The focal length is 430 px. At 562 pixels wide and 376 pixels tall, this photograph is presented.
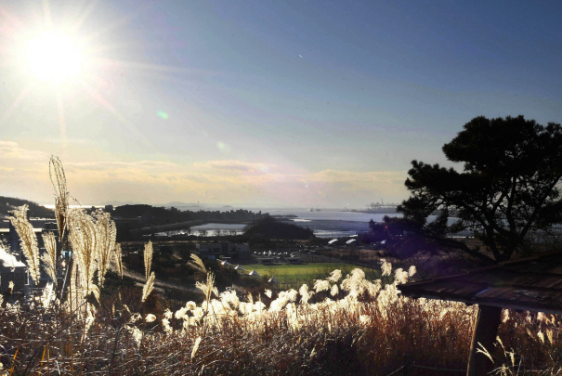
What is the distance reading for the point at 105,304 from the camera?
17.5ft

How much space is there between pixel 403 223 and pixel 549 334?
458 inches

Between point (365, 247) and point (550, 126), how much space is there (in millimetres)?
8780

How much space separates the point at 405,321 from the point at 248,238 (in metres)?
44.1

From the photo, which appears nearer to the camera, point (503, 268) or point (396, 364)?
point (503, 268)

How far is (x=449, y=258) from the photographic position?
16982 mm

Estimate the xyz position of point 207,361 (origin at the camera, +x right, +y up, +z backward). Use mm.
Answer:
(-710, -1681, -4149)

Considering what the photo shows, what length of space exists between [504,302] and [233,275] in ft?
97.3

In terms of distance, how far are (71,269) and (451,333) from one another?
564 centimetres

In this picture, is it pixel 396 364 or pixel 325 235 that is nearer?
pixel 396 364

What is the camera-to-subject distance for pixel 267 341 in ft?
17.1

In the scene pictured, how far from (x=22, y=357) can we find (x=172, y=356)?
135cm

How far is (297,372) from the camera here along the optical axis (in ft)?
15.1

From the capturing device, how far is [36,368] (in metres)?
2.63

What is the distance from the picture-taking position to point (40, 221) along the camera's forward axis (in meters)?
5.40

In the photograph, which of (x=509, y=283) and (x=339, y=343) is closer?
(x=509, y=283)

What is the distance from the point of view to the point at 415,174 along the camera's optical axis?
59.2 ft

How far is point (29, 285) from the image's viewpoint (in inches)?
207

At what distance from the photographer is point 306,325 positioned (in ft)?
19.4

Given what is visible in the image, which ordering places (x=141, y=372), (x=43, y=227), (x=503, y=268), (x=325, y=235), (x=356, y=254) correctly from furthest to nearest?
(x=325, y=235) > (x=356, y=254) > (x=503, y=268) > (x=43, y=227) > (x=141, y=372)

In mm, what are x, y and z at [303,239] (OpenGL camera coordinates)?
(2654, -6248, -51575)

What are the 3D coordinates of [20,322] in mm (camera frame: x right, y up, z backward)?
(-2083, -1080, -3402)

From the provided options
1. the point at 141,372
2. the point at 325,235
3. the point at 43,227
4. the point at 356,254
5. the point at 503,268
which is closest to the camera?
the point at 141,372
